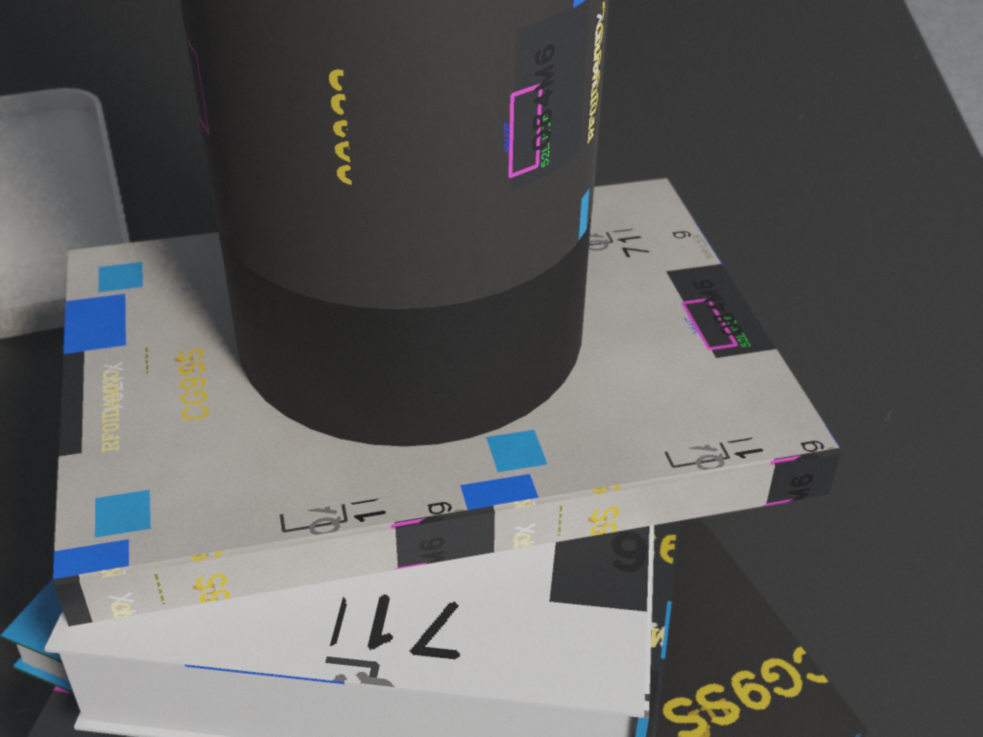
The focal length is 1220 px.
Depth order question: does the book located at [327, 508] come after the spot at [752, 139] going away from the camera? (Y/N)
N
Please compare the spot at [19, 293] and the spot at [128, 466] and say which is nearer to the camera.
That's the spot at [128, 466].
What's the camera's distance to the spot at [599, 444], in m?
That's 0.280 m.
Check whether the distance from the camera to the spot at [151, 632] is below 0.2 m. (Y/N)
N
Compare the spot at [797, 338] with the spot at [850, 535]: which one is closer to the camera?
the spot at [850, 535]
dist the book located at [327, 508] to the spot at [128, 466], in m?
About 0.048 m.
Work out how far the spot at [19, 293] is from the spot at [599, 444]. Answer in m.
Best guess: 0.302 m.
